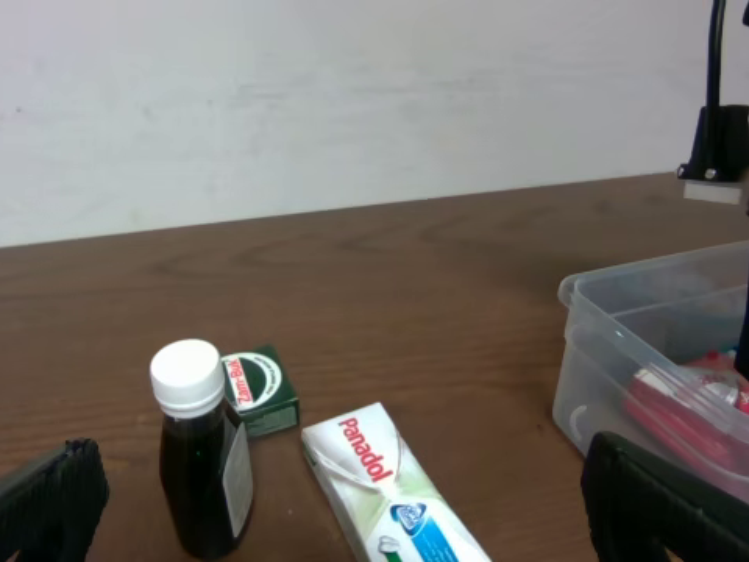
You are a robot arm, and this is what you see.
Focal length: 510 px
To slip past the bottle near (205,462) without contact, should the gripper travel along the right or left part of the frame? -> right
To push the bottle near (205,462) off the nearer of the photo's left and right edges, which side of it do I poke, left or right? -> right
